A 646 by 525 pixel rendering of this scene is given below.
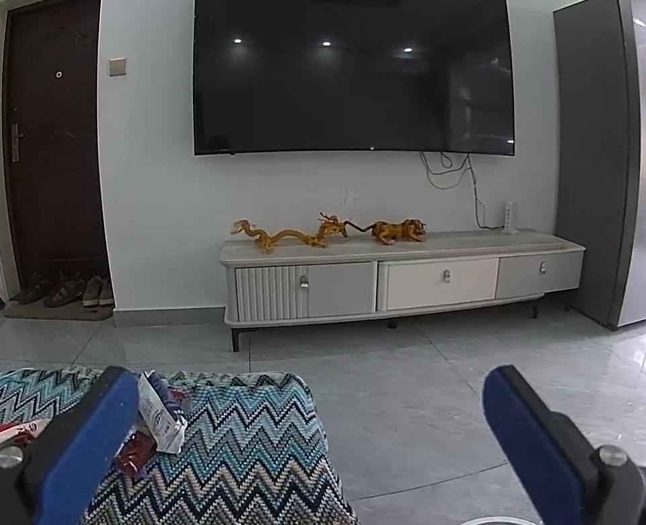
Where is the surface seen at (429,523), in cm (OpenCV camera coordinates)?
(26.1, 63.2, 82.8)

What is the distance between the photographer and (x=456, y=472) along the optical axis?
3.267 ft

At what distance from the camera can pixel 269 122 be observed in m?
1.676

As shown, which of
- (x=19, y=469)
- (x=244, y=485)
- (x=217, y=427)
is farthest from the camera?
(x=217, y=427)

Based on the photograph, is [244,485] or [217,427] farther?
[217,427]

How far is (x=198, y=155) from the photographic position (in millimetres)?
1714

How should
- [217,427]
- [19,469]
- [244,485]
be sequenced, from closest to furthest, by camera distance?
[19,469]
[244,485]
[217,427]

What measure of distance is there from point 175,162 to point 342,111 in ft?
2.543

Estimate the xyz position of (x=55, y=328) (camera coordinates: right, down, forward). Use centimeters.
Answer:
(-141.1, 36.2, 183.5)

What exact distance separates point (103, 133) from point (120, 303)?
0.831 metres

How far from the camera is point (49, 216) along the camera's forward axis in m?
2.228

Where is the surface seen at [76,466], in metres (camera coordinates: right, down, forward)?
(-0.056, 0.048, 0.074)

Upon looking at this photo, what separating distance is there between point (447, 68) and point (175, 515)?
1.965 meters

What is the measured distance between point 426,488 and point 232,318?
103.0 centimetres

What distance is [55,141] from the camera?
212.1 centimetres

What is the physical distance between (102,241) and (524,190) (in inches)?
99.08

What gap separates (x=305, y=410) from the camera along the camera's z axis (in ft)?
1.912

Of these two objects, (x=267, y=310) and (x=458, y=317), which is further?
(x=458, y=317)

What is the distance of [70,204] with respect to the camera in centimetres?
223.0

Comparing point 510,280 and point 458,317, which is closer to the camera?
point 510,280

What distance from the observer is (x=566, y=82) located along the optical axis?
184.6cm

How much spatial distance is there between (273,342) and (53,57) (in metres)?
2.234

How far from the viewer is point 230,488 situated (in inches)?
16.62
